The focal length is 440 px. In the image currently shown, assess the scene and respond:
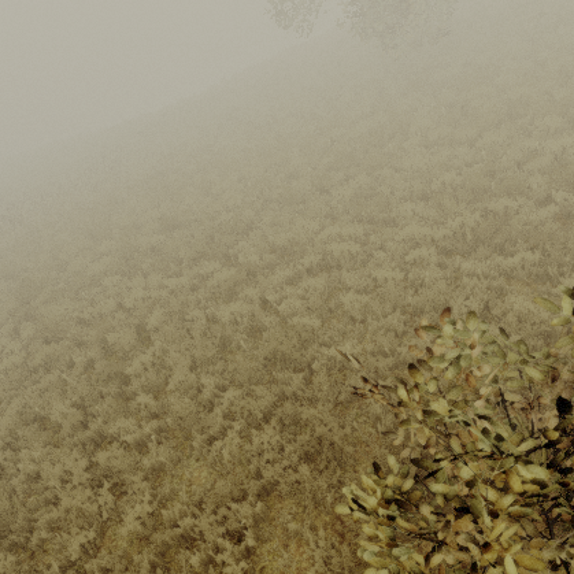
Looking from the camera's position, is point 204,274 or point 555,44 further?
point 555,44

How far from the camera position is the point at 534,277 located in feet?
23.7

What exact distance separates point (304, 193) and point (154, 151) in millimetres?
15037

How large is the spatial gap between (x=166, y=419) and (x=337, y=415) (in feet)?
8.49

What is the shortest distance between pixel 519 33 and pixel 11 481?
21.4m

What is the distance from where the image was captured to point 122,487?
5.62m

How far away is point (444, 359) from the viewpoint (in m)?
2.85

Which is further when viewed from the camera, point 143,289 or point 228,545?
point 143,289

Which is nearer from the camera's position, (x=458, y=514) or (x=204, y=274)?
(x=458, y=514)

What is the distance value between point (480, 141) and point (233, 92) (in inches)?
876

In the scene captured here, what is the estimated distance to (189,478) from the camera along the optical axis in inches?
228

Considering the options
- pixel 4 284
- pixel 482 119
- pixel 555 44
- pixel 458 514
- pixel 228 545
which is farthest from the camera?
pixel 555 44

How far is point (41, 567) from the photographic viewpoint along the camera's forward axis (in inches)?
196

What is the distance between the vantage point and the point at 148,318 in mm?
9349

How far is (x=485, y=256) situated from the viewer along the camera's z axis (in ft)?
25.3

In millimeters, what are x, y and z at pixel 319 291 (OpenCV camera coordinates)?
(545, 104, 8176)

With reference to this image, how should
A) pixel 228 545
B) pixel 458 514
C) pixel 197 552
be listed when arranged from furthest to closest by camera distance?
pixel 197 552 > pixel 228 545 > pixel 458 514

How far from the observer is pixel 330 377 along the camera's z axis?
610 centimetres

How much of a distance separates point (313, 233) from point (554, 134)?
561 centimetres

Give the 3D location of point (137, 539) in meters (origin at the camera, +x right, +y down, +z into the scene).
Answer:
(-1.94, 3.26, 5.19)

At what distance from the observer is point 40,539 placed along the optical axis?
541 centimetres

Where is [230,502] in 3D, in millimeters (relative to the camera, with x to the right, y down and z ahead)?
(-695, 2624, 5069)

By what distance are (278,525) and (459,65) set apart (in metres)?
17.4
